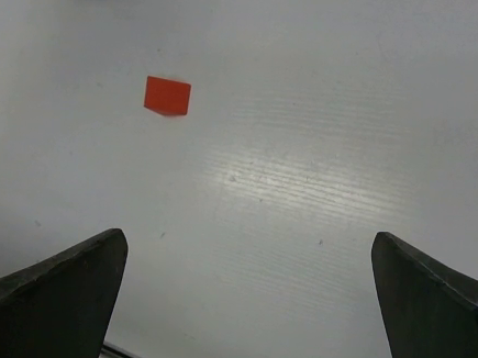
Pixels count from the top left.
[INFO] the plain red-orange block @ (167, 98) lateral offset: left: 0.085 meters
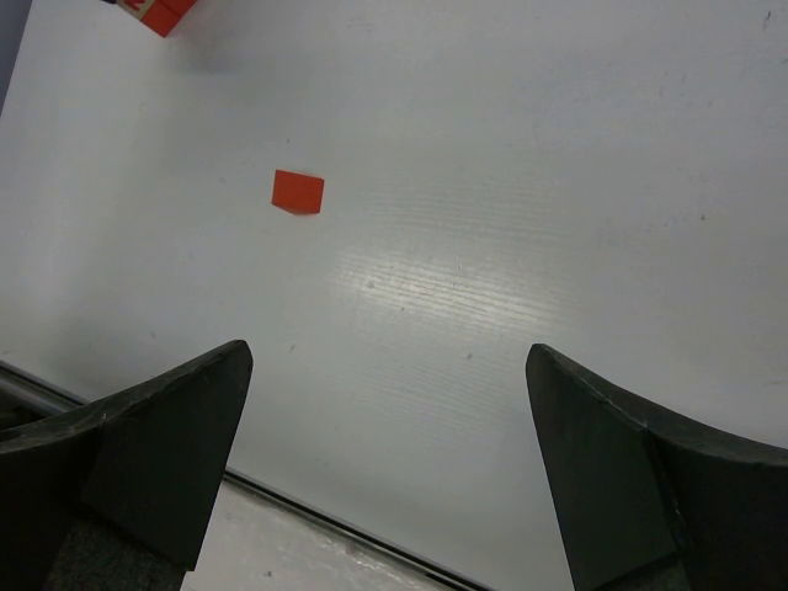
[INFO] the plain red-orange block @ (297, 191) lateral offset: left: 0.083 meters
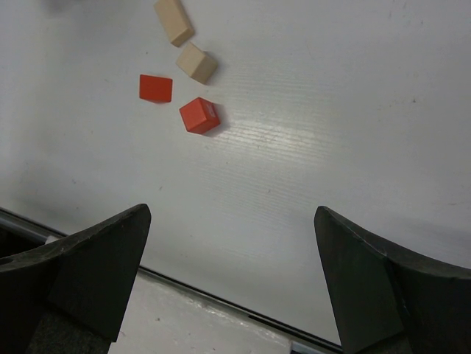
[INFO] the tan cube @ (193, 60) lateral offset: left: 0.049 meters
